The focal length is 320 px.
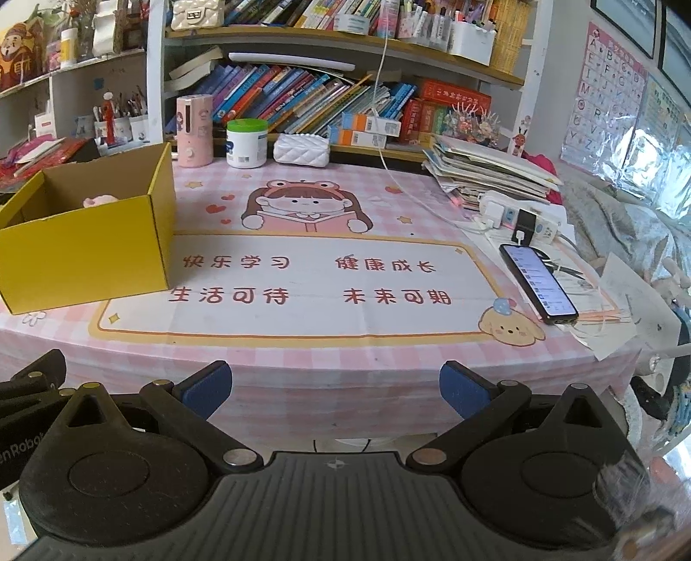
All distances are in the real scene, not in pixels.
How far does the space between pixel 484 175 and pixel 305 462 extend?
67.5 centimetres

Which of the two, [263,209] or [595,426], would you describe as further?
[263,209]

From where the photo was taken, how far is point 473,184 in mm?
611

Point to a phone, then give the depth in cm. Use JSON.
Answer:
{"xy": [537, 283], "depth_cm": 40.9}

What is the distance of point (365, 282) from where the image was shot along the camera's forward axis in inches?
15.56

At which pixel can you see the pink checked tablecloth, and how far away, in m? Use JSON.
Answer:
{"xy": [328, 276], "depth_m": 0.394}

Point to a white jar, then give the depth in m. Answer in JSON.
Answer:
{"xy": [247, 143], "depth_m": 0.617}

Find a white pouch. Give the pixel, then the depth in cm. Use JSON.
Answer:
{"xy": [302, 149], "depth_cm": 66.1}

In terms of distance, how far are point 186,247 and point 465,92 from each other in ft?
2.69

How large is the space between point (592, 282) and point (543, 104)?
0.91 metres

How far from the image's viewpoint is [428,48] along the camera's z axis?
1.917 ft

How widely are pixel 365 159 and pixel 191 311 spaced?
0.62 m

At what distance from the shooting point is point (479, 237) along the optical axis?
0.54 m

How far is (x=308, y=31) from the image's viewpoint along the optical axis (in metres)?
0.56

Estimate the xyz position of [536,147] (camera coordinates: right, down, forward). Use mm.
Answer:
(810, -560, 1023)

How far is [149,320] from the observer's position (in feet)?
0.98

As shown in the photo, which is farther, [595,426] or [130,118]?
[130,118]

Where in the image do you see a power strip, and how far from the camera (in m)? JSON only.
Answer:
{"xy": [510, 214], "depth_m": 0.561}

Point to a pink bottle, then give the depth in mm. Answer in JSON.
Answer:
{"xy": [194, 129], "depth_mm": 592}

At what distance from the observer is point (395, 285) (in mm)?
399

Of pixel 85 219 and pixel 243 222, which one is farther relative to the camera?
pixel 243 222

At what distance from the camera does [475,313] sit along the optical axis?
37.5cm

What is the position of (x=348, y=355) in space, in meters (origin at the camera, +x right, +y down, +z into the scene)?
(0.013, 0.065, 0.304)
